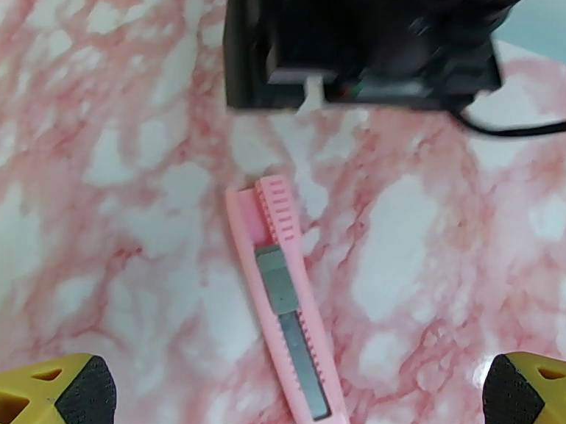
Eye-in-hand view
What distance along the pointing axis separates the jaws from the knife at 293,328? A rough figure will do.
10 centimetres
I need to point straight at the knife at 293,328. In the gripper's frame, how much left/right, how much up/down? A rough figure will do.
right by 1 centimetre / down by 10 centimetres
